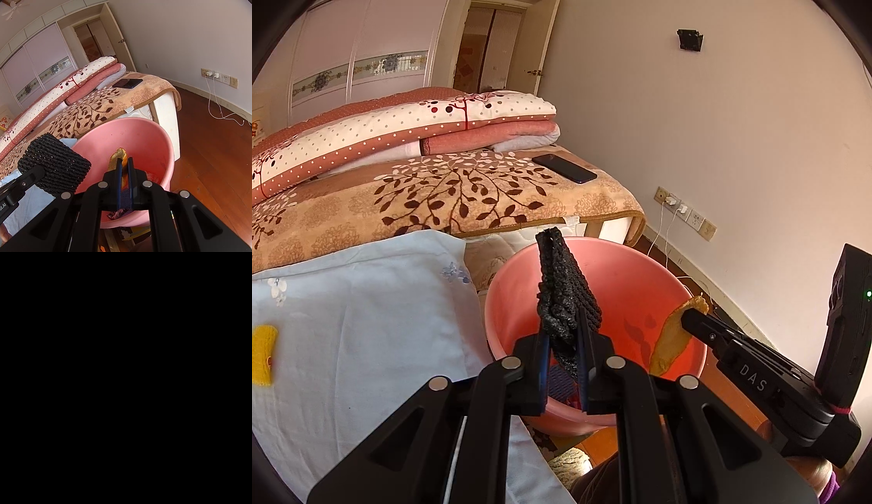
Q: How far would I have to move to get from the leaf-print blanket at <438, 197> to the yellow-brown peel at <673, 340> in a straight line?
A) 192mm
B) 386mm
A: B
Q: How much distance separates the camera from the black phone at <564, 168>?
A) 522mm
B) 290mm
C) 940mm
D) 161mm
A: A
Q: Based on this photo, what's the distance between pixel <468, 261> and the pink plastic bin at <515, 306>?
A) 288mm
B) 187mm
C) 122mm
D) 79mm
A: B
